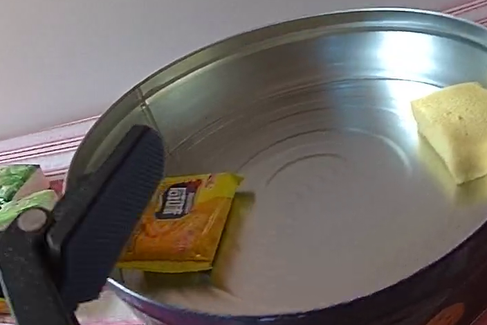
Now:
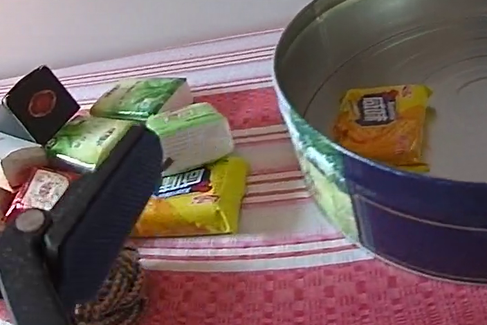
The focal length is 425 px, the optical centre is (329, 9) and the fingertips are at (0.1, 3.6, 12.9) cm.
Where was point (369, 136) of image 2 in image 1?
[161, 230]
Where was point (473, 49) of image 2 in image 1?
[297, 125]
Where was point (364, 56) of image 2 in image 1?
[191, 142]
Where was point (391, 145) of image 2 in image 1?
[176, 241]
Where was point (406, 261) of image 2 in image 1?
out of view
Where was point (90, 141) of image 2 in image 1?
out of view
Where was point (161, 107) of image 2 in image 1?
[14, 195]
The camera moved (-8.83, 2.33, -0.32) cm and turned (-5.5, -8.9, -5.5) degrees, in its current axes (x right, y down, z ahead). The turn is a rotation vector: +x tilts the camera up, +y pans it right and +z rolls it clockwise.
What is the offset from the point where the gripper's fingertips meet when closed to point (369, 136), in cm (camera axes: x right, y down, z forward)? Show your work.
Same point in image 1: (161, 230)
Lens distortion: too large to triangulate
Depth ~ 21.6 cm
Right of the camera ~ 2.1 cm
Down from the camera ~ 6.6 cm
From the fingertips = (right, down, depth) - fingertips = (2.1, 6.6, 21.6) - (0.1, 3.6, 12.9) = (2.0, 3.0, 8.7) cm
Would the fingertips close on that exact spot? no
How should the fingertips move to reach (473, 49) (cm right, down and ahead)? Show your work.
Same point in image 1: (297, 125)
Lens distortion: small
With the camera's turn undone = (297, 125) rotated by (5.5, 8.9, 5.5) degrees = (354, 82)
Disparity in x = 354 - 473 = -119 px
Pixels from centre = 354 - 329 = 25 px
Depth = (focal length * move right - pixels from centre * move ahead) / disparity = (425 * (-8.83) - 25 * (-0.32)) / (-119) = (-3752.75 - (-8)) / (-119) = -3744.75 / (-119) = 31.5 cm
Right of the camera ~ 11.1 cm
Down from the camera ~ 3.1 cm
From the fingertips = (right, down, depth) - fingertips = (11.1, 3.1, 31.5) - (0.1, 3.6, 12.9) = (11.0, -0.5, 18.6) cm
Would the fingertips close on that exact spot? no
